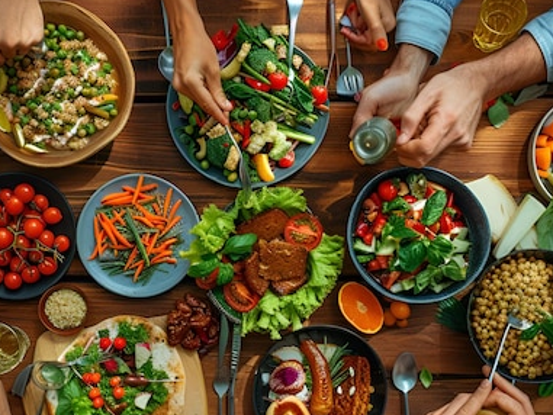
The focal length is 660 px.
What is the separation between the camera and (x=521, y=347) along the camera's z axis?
7.01 feet

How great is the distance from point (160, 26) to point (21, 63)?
0.48 meters

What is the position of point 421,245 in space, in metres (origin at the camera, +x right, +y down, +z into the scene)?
(0.44, 0.12, 2.06)

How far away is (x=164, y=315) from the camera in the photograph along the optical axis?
216cm

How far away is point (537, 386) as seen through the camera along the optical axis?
2224mm

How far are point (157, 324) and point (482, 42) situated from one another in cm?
144

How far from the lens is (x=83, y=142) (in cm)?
211

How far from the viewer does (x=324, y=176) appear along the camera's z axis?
224 centimetres

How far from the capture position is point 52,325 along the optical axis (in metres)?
2.06

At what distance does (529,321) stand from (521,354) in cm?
12

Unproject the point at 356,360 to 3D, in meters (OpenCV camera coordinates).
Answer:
(0.26, 0.51, 2.18)

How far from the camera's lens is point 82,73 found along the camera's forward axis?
209 centimetres

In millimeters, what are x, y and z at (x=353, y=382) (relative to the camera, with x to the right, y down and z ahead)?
(252, 577, 2166)

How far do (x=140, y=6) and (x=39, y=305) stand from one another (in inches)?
41.5

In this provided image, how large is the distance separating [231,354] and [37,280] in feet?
2.25

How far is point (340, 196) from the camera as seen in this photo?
7.36 feet

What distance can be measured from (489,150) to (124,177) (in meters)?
1.23

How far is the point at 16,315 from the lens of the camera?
2115 mm
